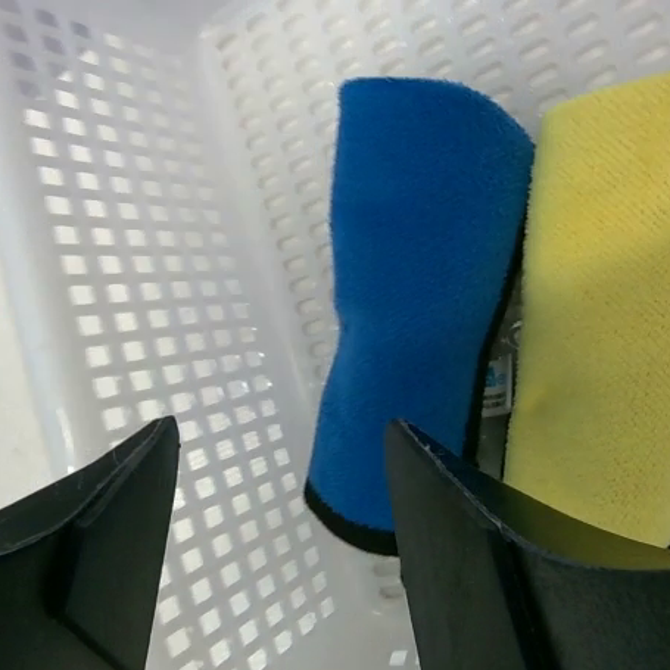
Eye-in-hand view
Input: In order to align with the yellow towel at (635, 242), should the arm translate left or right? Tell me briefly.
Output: Hmm, right.
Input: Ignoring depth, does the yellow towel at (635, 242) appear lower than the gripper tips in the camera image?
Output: No.
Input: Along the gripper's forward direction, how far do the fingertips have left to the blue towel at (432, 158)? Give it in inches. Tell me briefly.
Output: 2.9 inches from the fingertips.
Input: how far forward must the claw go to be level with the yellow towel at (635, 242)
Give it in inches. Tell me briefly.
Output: Still 1.7 inches.
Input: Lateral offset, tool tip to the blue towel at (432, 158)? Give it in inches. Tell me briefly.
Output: Something like 1.8 inches right.
